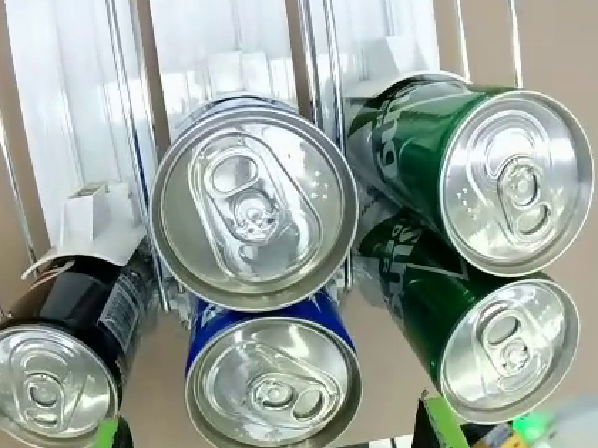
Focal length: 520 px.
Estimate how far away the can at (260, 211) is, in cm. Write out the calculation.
Physical span: about 5.1 cm
Endpoints: (166, 152), (342, 263)
Span in pixels = sqrt((342 - 166)^2 + (263 - 152)^2) = 208 px
Depth = focal length * physical span / span in pixels = 520 * 5.1 / 208 = 12.8 cm
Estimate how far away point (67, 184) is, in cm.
25.5
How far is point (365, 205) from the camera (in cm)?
23.7
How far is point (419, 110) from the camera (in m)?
0.143
